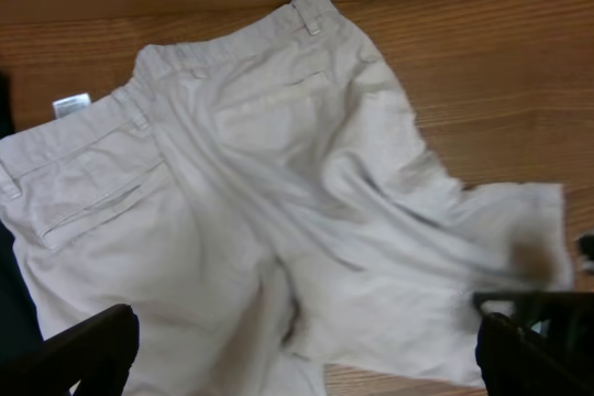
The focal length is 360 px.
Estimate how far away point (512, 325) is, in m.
0.083
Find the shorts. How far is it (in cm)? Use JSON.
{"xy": [237, 201], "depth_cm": 39.5}
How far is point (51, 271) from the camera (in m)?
0.361
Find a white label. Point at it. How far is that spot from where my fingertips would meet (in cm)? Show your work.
Where the fingertips would meet: at (307, 325), depth ~ 9.5 cm
White label: at (73, 103), depth ~ 38.9 cm
Ahead = object depth - fingertip depth = 38.9 - 9.5 = 29.4 cm
Right of the fingertips ~ -26.0 cm
Down from the fingertips ~ -13.8 cm
Straight-line distance = sqrt(ahead**2 + right**2 + down**2) = sqrt(29.4**2 + (-26.0)**2 + (-13.8)**2) = 41.6 cm
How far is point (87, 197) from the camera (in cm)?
38.1
